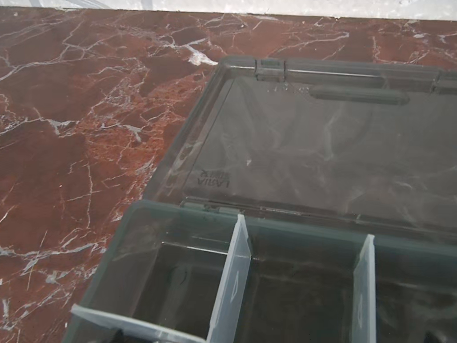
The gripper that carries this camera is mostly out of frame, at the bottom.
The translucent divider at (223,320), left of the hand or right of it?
Left.
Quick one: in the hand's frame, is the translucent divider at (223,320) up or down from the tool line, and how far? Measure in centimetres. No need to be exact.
Down: 4 centimetres.
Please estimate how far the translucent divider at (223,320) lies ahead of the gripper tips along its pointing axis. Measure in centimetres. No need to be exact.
4 centimetres.
